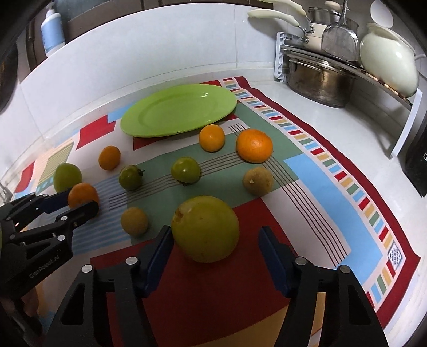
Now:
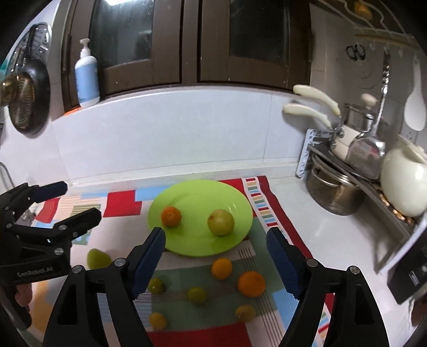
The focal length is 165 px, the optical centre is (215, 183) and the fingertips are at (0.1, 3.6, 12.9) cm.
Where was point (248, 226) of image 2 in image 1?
[233, 103]
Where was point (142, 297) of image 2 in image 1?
[117, 201]
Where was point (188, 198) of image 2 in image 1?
[164, 102]
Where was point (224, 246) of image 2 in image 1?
[209, 119]
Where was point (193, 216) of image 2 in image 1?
[170, 111]
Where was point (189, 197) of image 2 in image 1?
[164, 101]
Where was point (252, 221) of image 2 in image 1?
[236, 102]
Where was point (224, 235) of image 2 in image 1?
[207, 114]
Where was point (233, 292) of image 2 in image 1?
[233, 163]
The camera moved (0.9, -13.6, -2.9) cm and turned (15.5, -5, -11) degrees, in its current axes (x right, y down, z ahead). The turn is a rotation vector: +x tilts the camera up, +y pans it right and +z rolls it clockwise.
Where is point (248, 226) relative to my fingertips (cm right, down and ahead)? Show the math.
Same point in image 1: (233, 103)
Lens distortion: too large to triangulate
Depth ≈ 30.4 cm
Right of the camera ≈ 6.2 cm
Down from the camera ≈ 8.3 cm
Offset = (right, down, depth) - fingertips = (6.2, 8.3, 30.4) - (0.1, 3.6, 12.9) = (6.1, 4.7, 17.5) cm
Between the fingers? no
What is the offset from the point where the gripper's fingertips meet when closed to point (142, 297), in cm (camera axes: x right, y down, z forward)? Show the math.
Same point in image 1: (117, 201)
Lens distortion: too large to triangulate
Depth ≈ 19.4 cm
Right of the camera ≈ -11.5 cm
Down from the camera ≈ 18.0 cm
Offset = (right, down, depth) - fingertips = (-11.5, 18.0, 19.4) - (0.1, 3.6, 12.9) = (-11.6, 14.4, 6.5) cm
Between the fingers? no
